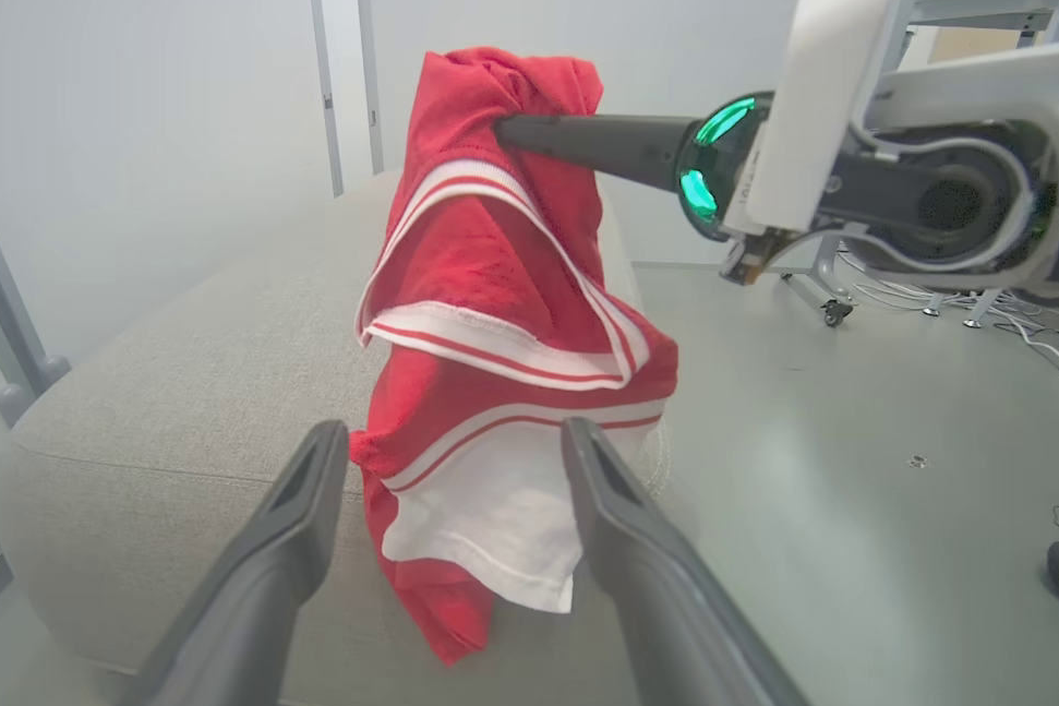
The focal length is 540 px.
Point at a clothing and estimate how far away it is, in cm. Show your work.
Pixel: (525, 351)
Opposite edges: (504, 598), (531, 58)
Size in the image = √((531 − 504)² + (598 − 58)²) = 541 px
Physical size ≈ 24.3 cm
Distance = focal length × physical size / size in the image = 540 × 24.3 / 541 = 24.3 cm
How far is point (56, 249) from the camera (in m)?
0.716
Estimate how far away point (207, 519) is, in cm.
36.4
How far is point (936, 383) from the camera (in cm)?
107.3
